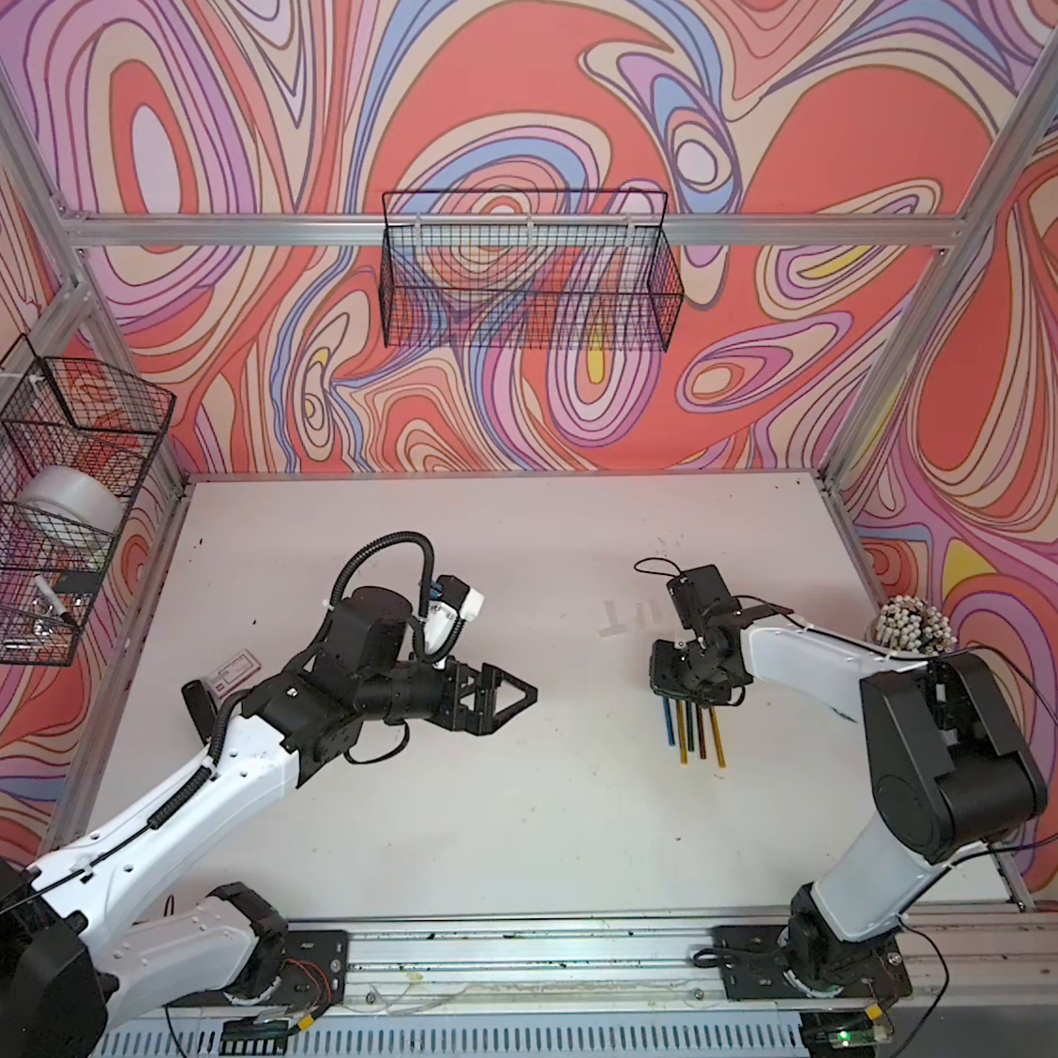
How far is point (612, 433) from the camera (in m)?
1.212
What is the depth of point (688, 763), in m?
0.898
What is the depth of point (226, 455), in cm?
123.0
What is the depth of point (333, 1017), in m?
0.726
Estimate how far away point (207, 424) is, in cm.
117.6
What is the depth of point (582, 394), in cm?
115.0
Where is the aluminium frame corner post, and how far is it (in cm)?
(174, 470), 122.3 cm
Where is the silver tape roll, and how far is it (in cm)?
(81, 510), 73.9 cm
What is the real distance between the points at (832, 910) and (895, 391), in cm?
81.4
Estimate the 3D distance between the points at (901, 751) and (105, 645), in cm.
102.7
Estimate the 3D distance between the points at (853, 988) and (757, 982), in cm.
10.1
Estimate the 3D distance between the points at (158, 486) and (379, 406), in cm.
42.6
